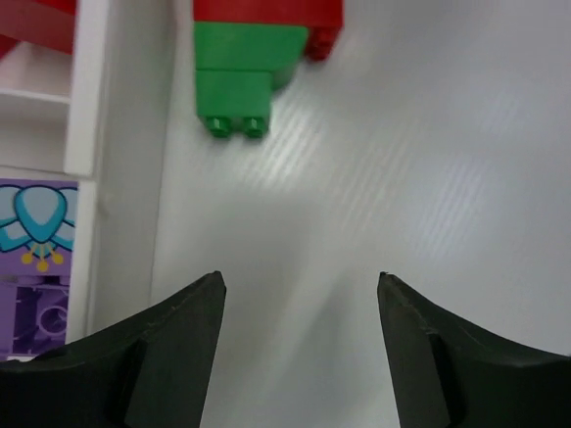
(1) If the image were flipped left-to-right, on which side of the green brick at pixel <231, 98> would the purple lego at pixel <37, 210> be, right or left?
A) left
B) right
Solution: B)
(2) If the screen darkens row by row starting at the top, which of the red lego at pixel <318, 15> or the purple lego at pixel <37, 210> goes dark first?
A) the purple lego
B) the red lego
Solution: B)
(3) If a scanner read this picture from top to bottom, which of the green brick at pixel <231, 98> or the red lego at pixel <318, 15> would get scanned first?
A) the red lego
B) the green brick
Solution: A)
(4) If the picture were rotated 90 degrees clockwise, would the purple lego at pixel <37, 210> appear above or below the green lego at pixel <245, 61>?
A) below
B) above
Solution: B)
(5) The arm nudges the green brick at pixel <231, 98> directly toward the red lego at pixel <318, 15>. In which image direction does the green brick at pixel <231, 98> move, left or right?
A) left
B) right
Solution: B)
